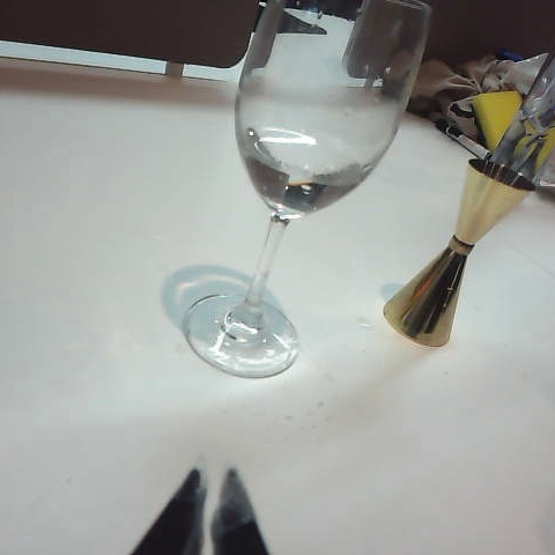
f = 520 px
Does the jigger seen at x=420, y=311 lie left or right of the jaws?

I'm going with right.

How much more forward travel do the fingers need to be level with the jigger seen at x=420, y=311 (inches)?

It's 9.8 in.

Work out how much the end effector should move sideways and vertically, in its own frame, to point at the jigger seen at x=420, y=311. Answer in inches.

It's 4.6 in right and 4.7 in down in the gripper's frame.

